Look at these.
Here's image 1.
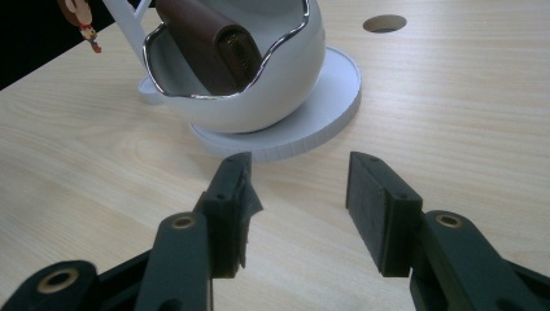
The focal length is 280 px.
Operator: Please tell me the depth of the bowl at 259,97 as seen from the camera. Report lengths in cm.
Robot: Around 17.6 cm.
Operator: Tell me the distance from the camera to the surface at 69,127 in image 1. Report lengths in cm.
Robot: Around 34.2 cm.
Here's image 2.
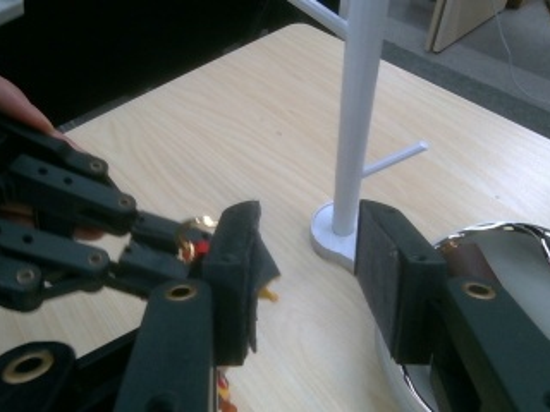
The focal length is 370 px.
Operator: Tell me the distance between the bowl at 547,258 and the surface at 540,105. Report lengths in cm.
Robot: Around 161.8 cm.
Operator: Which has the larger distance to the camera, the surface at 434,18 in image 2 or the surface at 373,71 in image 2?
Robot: The surface at 434,18 in image 2.
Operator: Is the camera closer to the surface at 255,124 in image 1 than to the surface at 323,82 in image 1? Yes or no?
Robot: Yes.
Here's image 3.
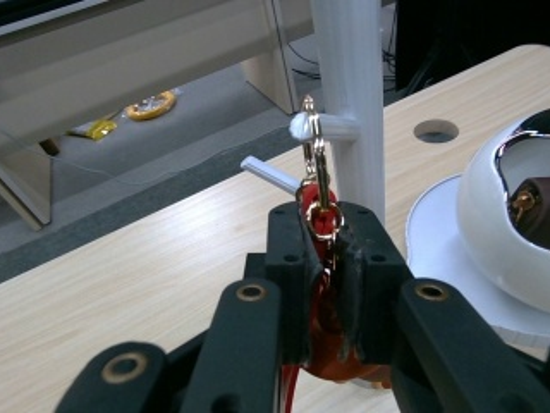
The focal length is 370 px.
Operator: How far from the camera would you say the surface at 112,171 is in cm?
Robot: Around 182.4 cm.
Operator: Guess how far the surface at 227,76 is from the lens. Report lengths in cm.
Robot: Around 238.1 cm.
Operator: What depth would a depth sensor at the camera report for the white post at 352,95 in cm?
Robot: Around 12.3 cm.
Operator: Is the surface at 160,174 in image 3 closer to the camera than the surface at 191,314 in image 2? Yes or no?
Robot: No.
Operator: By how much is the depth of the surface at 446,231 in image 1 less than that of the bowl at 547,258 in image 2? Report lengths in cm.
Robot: 13.0 cm.
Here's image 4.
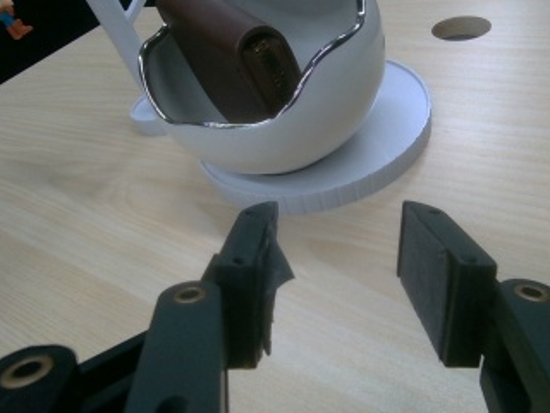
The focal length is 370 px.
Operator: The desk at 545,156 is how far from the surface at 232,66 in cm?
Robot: Around 18.0 cm.
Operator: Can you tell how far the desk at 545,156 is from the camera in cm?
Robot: Around 20.1 cm.
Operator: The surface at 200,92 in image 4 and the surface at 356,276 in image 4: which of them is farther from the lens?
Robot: The surface at 200,92 in image 4.
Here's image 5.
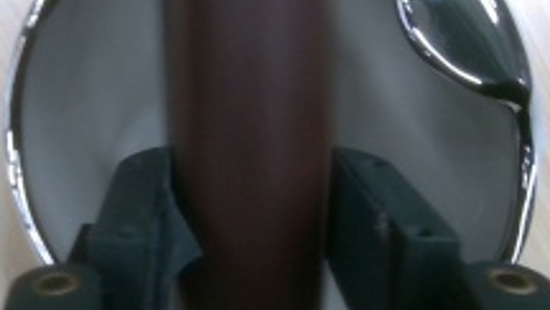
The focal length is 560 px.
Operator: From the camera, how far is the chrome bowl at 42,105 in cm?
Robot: Around 13.4 cm.
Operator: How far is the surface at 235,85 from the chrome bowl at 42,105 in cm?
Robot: Around 7.0 cm.
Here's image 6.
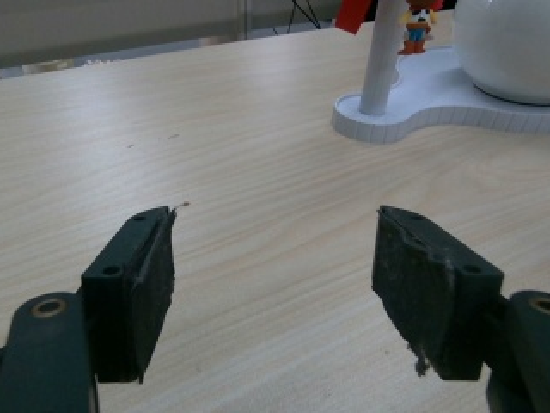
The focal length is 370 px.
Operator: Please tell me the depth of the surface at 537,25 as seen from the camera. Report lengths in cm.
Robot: Around 25.7 cm.
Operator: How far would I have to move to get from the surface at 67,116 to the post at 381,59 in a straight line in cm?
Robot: Around 24.8 cm.
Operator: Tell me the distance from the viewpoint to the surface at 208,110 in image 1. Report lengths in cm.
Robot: Around 18.5 cm.
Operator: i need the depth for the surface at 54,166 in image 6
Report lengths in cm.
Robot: Around 23.8 cm.
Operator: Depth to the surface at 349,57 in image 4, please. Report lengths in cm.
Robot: Around 16.2 cm.
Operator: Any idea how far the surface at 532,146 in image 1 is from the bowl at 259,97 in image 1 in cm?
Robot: Around 18.2 cm.
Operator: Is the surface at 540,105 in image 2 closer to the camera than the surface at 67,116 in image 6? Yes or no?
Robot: No.
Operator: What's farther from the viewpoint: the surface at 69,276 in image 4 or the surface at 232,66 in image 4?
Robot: The surface at 69,276 in image 4.
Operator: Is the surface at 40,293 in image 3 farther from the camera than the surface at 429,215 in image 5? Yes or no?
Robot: Yes.
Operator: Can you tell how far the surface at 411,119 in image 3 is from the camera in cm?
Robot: Around 45.3 cm.
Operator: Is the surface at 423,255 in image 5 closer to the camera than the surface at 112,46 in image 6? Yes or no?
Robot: Yes.
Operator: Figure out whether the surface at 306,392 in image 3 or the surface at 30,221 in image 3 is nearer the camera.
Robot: The surface at 306,392 in image 3.
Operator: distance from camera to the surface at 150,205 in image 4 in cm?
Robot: Around 27.1 cm.
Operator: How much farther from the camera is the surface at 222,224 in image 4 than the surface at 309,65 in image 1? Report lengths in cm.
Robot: 5.4 cm.
